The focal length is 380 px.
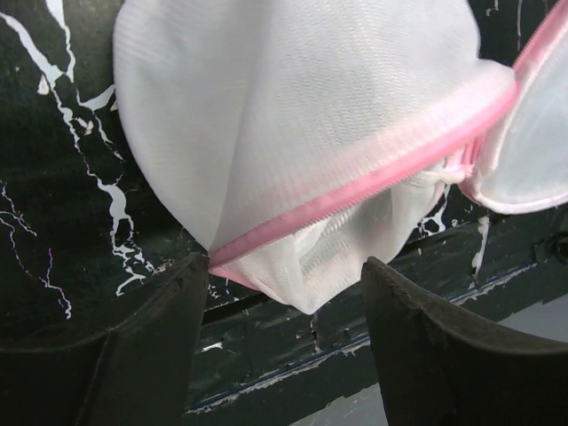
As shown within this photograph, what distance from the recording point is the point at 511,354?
1.95 inches

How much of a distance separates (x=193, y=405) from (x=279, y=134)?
0.215 metres

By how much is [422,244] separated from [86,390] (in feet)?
0.919

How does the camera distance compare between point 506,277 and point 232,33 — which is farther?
point 506,277

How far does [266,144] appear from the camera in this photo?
0.382 ft

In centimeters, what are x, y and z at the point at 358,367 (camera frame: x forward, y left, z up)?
(31.2, -6.2, -12.7)

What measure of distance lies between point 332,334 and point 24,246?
0.208m

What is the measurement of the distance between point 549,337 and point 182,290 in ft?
1.662

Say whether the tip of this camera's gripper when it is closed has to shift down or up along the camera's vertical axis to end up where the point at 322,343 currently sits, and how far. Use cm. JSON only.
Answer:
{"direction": "down", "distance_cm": 7.9}

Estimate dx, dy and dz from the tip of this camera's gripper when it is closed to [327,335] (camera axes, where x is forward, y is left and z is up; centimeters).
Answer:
(14.0, -3.4, -7.3)

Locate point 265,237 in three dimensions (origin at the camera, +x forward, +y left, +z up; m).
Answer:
(0.114, 0.005, -0.007)

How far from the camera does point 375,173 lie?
0.102 metres

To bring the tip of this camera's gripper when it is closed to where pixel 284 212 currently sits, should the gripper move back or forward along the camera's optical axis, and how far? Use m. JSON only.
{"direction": "back", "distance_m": 0.038}

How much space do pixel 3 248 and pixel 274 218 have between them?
0.468ft

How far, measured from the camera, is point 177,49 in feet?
0.550

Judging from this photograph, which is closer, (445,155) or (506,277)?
(445,155)

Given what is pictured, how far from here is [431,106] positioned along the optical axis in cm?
10.4

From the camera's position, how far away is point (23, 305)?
18.8cm

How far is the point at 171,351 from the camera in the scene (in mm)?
107

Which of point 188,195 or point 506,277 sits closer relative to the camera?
point 188,195

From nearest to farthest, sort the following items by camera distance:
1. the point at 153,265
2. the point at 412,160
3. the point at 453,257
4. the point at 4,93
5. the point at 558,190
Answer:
1. the point at 412,160
2. the point at 4,93
3. the point at 153,265
4. the point at 558,190
5. the point at 453,257

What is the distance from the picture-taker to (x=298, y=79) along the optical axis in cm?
11.3

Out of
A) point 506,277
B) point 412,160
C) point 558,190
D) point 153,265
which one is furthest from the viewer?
point 506,277

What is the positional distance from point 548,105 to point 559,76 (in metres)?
0.015

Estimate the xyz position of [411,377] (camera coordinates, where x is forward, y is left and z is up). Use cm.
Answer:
(8.9, -3.0, -3.9)

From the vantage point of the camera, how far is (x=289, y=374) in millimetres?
280

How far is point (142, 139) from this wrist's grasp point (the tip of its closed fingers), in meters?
0.087
